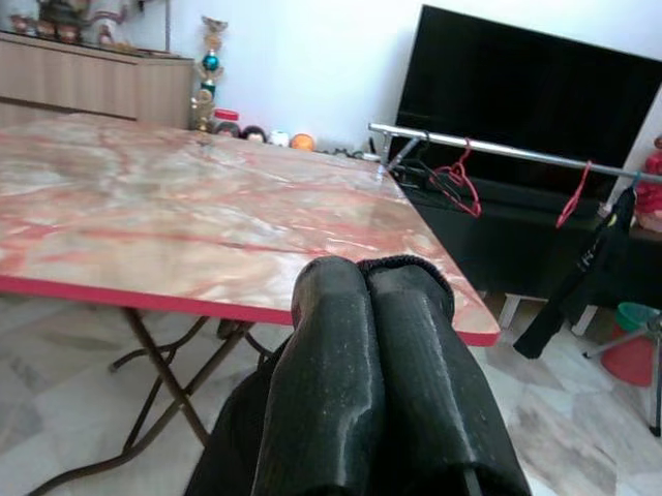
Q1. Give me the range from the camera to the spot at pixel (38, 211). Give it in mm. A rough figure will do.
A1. 520 millimeters, roughly.

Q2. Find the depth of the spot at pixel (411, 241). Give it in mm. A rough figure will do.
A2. It's roughly 645 millimeters from the lens.

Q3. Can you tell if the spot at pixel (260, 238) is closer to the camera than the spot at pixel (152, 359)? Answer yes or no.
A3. yes

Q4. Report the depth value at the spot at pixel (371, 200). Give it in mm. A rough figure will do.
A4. Close to 812 millimeters.

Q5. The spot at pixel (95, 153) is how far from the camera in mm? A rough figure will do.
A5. The depth is 801 millimeters.

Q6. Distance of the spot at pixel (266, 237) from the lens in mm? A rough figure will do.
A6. I'd estimate 562 millimeters.

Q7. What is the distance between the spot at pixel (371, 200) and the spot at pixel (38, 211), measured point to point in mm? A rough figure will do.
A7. That's roughly 530 millimeters.

